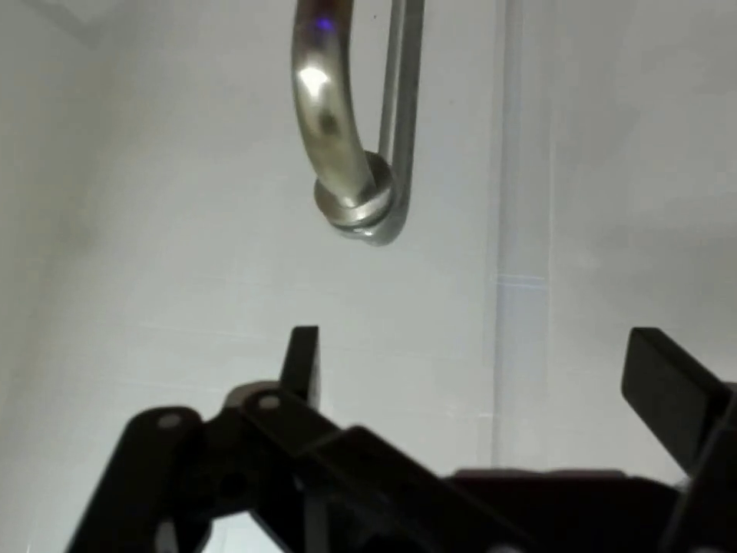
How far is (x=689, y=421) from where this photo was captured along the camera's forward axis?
0.425 feet

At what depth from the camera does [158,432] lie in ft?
0.338

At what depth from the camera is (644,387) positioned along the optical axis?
0.150 meters

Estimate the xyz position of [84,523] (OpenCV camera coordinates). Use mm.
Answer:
(-42, 37, 84)

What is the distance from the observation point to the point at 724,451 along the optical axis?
9.3cm

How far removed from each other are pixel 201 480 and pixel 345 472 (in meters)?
0.037

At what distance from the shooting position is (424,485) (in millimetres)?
86

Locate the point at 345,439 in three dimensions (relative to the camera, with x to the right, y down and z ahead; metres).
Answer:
(-0.004, 0.028, 0.096)

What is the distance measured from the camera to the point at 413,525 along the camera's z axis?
77 millimetres

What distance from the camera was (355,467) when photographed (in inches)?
3.50

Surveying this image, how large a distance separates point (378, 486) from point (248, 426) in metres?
0.035

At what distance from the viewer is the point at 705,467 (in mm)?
90

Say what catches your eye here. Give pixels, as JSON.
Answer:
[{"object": "handle", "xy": [325, 114]}, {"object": "door", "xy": [224, 285]}]
